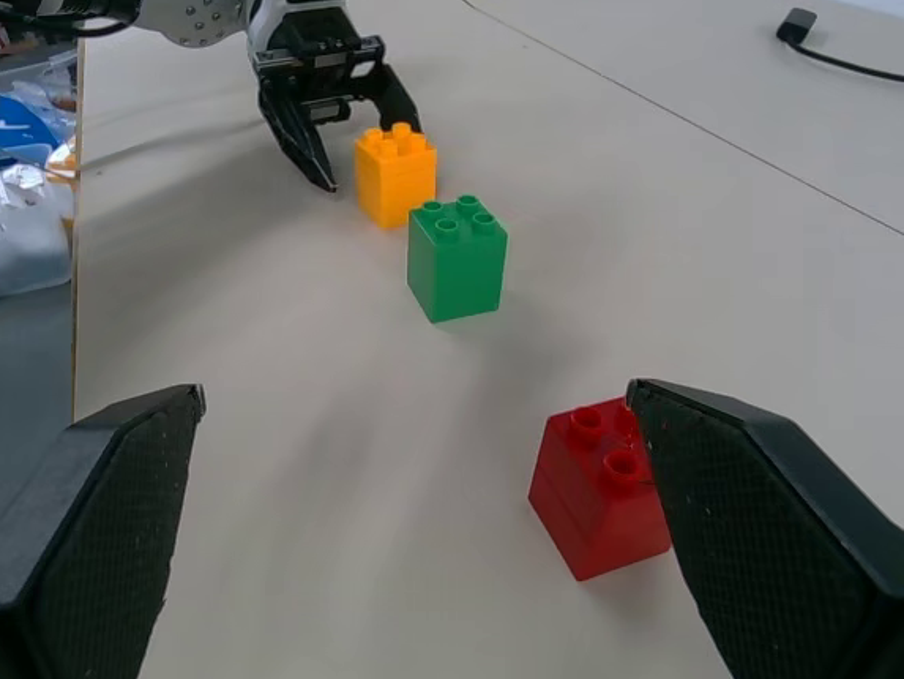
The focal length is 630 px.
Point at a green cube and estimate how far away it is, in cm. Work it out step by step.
Position in the image: (456, 239)
Edges: (457, 201), (457, 318)
Apparent span = 318 - 201 = 117 px
Real span ≈ 4.9 cm
Distance from the camera = focal length * real span / apparent span = 630 * 4.9 / 117 = 26.4 cm
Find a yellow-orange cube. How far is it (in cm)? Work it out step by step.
Position in the image: (396, 163)
Edges: (395, 123), (395, 226)
Apparent span = 226 - 123 = 103 px
Real span ≈ 5.0 cm
Distance from the camera = focal length * real span / apparent span = 630 * 5.0 / 103 = 30.6 cm
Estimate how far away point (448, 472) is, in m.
0.21
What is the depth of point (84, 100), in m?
0.47
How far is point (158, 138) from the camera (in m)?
0.42
